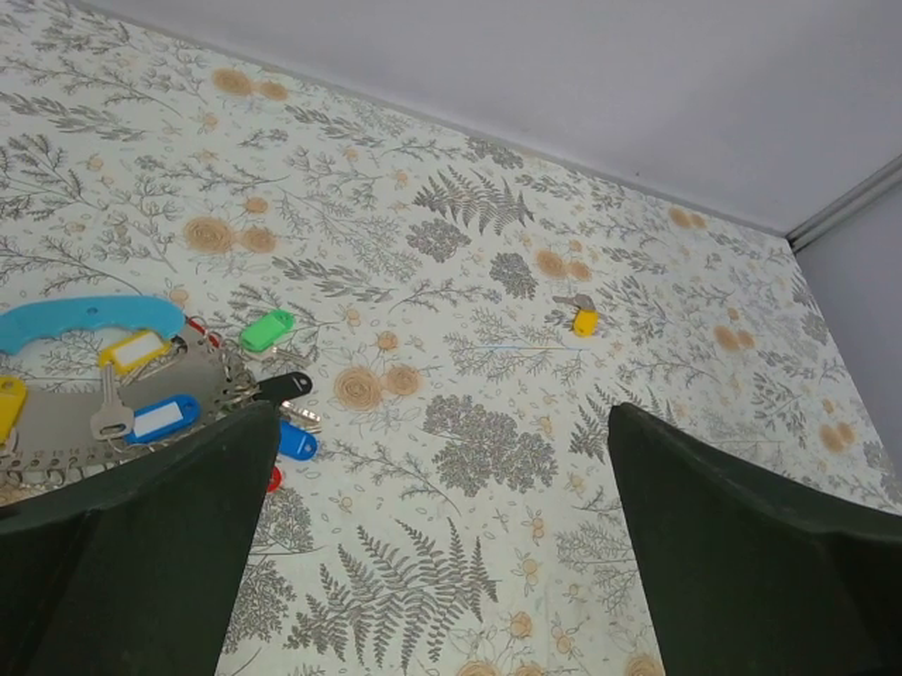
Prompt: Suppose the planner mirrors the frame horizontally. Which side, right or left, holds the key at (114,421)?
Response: right

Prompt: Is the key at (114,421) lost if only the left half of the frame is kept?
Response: no

